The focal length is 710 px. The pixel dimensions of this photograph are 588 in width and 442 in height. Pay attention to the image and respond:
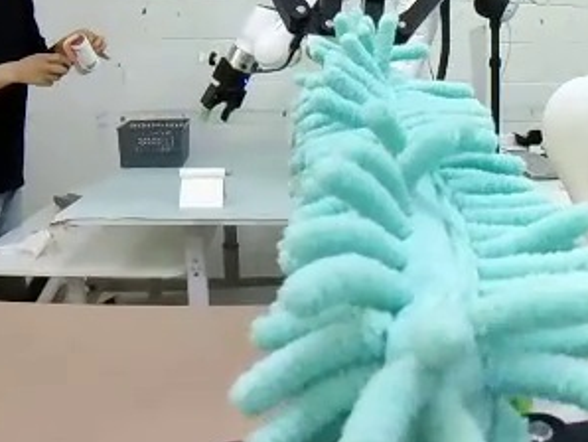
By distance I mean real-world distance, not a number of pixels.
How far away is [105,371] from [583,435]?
55.3cm

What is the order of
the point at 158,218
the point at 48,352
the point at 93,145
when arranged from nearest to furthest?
the point at 48,352, the point at 158,218, the point at 93,145

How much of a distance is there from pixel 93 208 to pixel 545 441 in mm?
1670

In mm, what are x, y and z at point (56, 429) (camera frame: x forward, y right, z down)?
(508, -183, 158)

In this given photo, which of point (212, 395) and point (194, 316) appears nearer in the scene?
point (212, 395)

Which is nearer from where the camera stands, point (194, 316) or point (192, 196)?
point (194, 316)

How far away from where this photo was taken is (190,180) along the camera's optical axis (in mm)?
1720

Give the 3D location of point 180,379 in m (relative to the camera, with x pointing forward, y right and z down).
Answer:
(0.597, -0.099, 0.136)

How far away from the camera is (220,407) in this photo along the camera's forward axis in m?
0.550

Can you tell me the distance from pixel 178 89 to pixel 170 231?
4.347 ft

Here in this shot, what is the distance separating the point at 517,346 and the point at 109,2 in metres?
3.260

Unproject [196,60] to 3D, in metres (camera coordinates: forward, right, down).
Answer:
(3.154, -0.454, -0.720)

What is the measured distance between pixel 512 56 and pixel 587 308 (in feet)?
11.018

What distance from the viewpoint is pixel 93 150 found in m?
3.201

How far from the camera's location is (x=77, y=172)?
321.6 centimetres

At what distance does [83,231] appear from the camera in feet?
6.538

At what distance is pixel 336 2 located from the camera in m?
0.386

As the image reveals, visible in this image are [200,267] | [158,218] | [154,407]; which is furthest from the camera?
[200,267]

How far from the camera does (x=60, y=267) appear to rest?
1.715 meters

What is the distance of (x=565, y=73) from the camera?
322.8cm

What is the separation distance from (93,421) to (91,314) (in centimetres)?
23.0

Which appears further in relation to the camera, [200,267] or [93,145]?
[93,145]

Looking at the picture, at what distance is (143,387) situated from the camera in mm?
581
